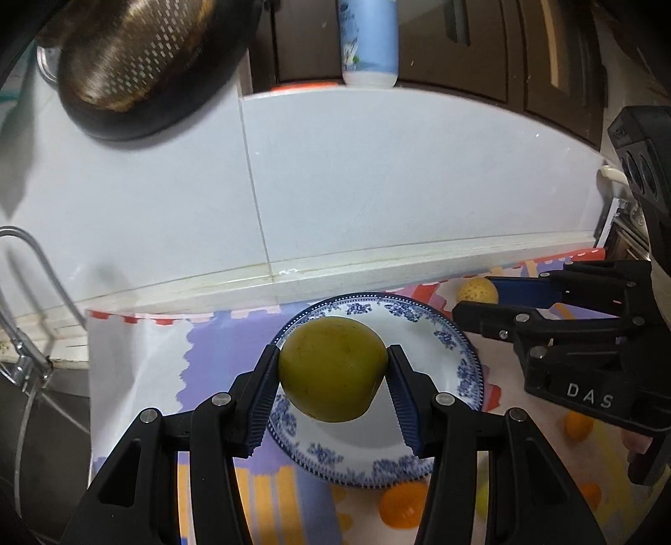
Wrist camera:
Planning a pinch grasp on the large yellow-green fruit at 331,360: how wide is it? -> It measures about 1.7 inches.
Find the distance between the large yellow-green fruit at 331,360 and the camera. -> It's roughly 3.6 inches from the lens.
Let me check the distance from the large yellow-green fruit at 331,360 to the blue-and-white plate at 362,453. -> 5.5 inches
